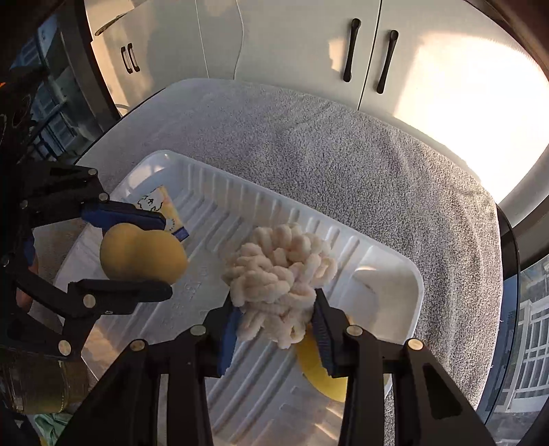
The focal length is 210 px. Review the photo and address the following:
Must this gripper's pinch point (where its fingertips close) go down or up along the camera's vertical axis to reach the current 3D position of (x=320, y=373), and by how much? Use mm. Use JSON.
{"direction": "down", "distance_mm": 36}

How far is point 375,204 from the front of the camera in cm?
18.2

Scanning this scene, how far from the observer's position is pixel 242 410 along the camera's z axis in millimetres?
108

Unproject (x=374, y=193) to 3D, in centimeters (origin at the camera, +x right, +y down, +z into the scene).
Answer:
(9.7, -4.4, 18.8)

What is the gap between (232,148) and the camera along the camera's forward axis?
0.218 m

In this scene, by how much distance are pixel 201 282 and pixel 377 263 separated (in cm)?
12.9

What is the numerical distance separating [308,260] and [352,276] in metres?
0.060

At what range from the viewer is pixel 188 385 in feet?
0.168

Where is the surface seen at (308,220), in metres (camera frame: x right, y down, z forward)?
(0.023, -0.012, 0.143)

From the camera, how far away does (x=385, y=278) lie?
0.446ft

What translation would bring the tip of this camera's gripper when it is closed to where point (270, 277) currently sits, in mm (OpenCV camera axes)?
(-3, -17, -25)

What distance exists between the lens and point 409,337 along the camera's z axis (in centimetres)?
10.2

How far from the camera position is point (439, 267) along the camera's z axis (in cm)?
15.2

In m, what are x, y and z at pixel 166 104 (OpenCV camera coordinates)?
(-0.198, -0.245, 0.290)

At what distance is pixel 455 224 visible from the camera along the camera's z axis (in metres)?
0.173

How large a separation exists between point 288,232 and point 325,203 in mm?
76

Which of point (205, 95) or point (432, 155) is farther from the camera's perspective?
point (205, 95)

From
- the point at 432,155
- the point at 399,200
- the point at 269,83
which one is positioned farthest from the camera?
the point at 269,83

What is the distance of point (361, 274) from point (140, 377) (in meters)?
0.149

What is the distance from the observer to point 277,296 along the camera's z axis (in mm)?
98

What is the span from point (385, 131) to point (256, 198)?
22.2 cm

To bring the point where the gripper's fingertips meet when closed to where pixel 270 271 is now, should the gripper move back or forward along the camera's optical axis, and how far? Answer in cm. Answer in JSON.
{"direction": "back", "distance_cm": 1.9}

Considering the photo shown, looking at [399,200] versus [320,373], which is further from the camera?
[399,200]

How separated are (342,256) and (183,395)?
0.130m

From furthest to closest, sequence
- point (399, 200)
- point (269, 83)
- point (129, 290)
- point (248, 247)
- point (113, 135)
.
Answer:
point (269, 83)
point (113, 135)
point (399, 200)
point (248, 247)
point (129, 290)

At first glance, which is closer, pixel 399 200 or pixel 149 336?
pixel 149 336

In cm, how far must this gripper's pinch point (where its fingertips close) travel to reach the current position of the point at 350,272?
6.0
